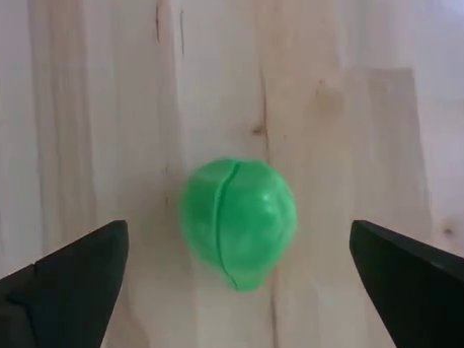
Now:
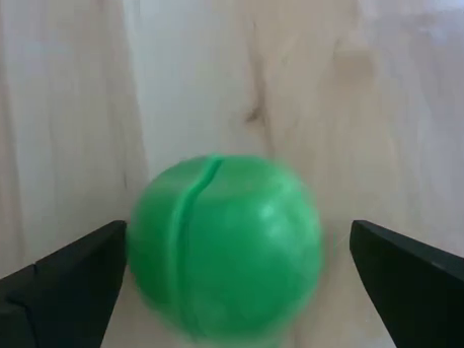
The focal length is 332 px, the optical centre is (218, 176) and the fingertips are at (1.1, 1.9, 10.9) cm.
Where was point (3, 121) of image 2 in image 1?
[83, 118]
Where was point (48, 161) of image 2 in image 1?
[114, 151]
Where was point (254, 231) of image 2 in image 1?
[258, 207]
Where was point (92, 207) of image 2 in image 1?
[145, 185]
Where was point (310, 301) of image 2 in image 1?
[285, 254]
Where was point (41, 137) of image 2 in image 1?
[109, 133]
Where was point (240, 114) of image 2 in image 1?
[249, 128]
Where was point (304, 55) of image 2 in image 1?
[296, 90]
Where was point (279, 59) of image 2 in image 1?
[278, 92]
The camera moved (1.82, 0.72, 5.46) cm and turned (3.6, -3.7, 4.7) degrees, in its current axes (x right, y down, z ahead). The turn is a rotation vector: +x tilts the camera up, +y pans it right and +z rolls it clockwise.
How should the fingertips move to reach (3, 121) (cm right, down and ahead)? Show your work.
Same point in image 1: (83, 118)
Lens distortion: small
Corrected for the turn = (83, 118) rotated by (-3.6, 3.7, -4.7) degrees = (105, 150)
Shift in x = 105 - 3 = 102 px
Pixels from centre = 105 - 218 = -113 px
Depth = (focal length × move right - pixels from centre × move ahead) / shift = (332 × 1.82 - (-113) × 5.46) / 102 = (604.24 - (-616.98)) / 102 = 1221.22 / 102 = 12.0 cm
Right of the camera = (x - centre x) × depth / focal length = (3 - 218) × 12.0 / 332 = -7.8 cm
Down from the camera = (y - centre y) × depth / focal length = (121 - 176) × 12.0 / 332 = -2.0 cm
Offset = (right, down, depth) - fingertips = (-7.8, -2.0, 12.0) - (1.1, 1.9, 10.9) = (-8.9, -3.9, 1.1) cm
Would the fingertips close on that exact spot? no
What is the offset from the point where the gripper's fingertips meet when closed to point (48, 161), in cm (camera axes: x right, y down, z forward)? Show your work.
Same point in image 1: (114, 151)
Lens distortion: small
Corrected for the turn = (114, 151) rotated by (-3.6, 3.7, -4.7) degrees = (136, 180)
Shift in x = 136 - 48 = 88 px
Pixels from centre = 136 - 218 = -82 px
Depth = (focal length × move right - pixels from centre × move ahead) / shift = (332 × 1.82 - (-82) × 5.46) / 88 = (604.24 - (-447.72)) / 88 = 1051.96 / 88 = 12.0 cm
Right of the camera = (x - centre x) × depth / focal length = (48 - 218) × 12.0 / 332 = -6.1 cm
Down from the camera = (y - centre y) × depth / focal length = (161 - 176) × 12.0 / 332 = -0.5 cm
Offset = (right, down, depth) - fingertips = (-6.1, -0.5, 12.0) - (1.1, 1.9, 10.9) = (-7.2, -2.4, 1.1) cm
Would the fingertips close on that exact spot? no
